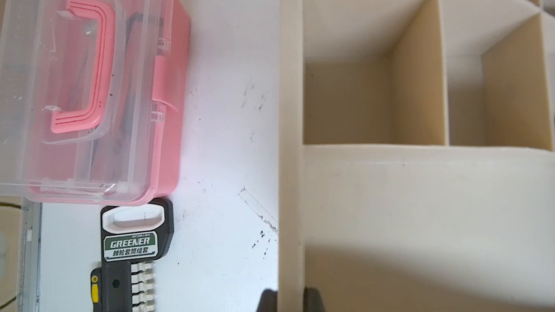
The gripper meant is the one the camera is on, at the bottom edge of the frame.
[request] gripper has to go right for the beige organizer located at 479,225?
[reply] Yes
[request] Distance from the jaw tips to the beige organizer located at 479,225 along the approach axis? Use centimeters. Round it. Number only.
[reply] 4
